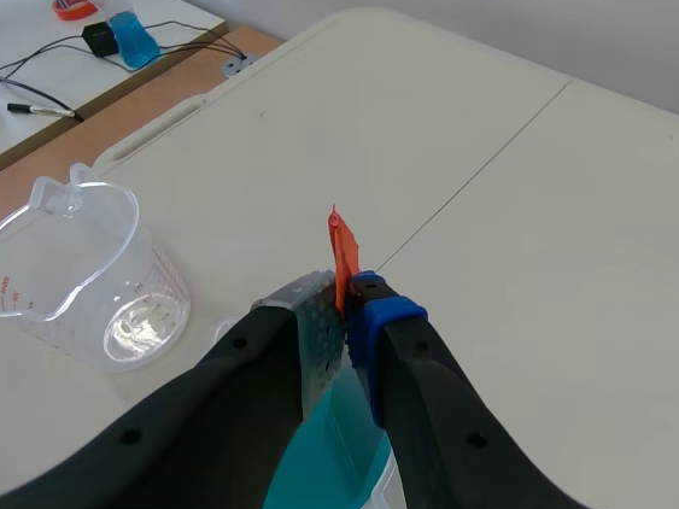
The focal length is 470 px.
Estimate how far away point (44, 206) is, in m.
0.276
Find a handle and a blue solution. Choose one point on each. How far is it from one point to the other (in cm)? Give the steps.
Handle: pixel (186, 107), depth ≈ 46.2 cm
Blue solution: pixel (138, 47), depth ≈ 86.0 cm
Gap in the image plane ≈ 37.0 cm
Depth gap = 86.0 − 46.2 = 39.8 cm
Straight-line distance = √(gap in the image plane² + depth gap²) = √(37.0² + 39.8²) = 54.3 cm
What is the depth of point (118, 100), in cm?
83.8
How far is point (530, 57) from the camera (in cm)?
58.9
